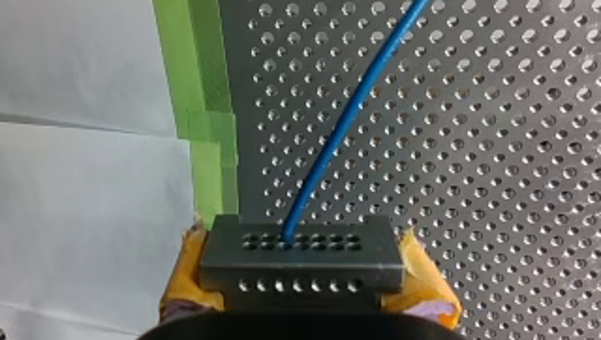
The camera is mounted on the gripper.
The camera is separated from pixel (79, 196) by 0.53 metres.
In the real scene, pixel (79, 196) and the perforated table at (551, 119) are separated by 0.41 metres, point to point.
The depth of the perforated table at (551, 119) is 0.41 metres.
Pixel (260, 119) sits 0.45 metres from the camera.
